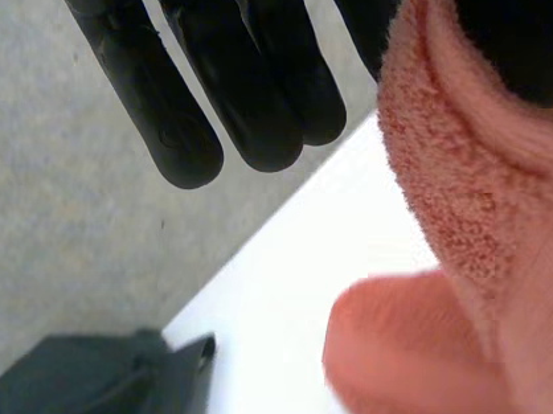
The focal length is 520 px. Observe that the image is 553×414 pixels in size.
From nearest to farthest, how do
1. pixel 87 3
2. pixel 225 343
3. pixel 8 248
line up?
1. pixel 87 3
2. pixel 225 343
3. pixel 8 248

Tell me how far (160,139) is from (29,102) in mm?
572

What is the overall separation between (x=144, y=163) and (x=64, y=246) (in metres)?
0.139

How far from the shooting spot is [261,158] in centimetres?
13.4

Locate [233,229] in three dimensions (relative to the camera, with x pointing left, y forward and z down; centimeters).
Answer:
(5.7, 72.4, 3.0)

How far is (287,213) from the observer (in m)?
0.698

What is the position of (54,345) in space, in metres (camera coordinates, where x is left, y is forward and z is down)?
(0.204, 0.510, 0.128)

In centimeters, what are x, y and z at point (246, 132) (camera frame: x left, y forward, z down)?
(0.7, 13.1, -1.9)

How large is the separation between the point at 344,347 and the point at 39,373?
0.307 metres

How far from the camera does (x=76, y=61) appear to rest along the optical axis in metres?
0.632

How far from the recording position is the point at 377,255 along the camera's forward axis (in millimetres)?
454

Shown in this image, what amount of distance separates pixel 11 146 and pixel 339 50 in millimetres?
438

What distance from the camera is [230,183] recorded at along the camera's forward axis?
2.340 ft

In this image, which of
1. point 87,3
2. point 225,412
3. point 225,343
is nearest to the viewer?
point 87,3

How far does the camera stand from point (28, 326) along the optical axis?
663 millimetres

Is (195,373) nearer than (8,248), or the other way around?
(195,373)

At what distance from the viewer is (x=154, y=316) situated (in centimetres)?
70.8

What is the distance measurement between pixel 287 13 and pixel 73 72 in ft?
1.852

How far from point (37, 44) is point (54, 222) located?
0.211 meters

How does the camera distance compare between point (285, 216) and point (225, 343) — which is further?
point (285, 216)

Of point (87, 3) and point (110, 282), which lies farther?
point (110, 282)

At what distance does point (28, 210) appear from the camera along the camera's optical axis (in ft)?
2.108

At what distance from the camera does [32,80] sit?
621 millimetres
